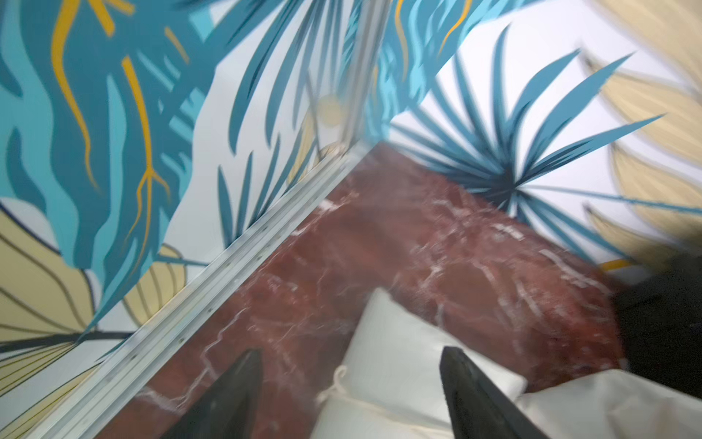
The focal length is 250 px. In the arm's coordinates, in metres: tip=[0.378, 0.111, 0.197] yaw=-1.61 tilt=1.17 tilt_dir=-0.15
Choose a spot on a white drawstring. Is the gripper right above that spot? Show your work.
White drawstring: pixel (337, 390)
Going straight down, the gripper lands at: (302, 402)
Gap right in the picture ≈ 0.020 m
Gap up in the picture ≈ 0.002 m
Picture right, in the arm's axes = (cos(yaw), sin(yaw)) = (cos(-1.61), sin(-1.61)) = (-0.039, -0.999)
Picture up, in the arm's axes = (-sin(yaw), cos(yaw)) = (0.999, -0.039)
Move = gap right × picture right + gap up × picture up = 0.020 × (-0.039, -0.999) + 0.002 × (0.999, -0.039) = (0.001, -0.020) m
Target = tip + move = (0.378, 0.111) + (0.001, -0.020) = (0.379, 0.091) m
Length of the move = √(0.001² + (-0.020)²) = 0.02002 m
Lined up (within 0.02 m)? 0.02002 ≥ 0.02, so no
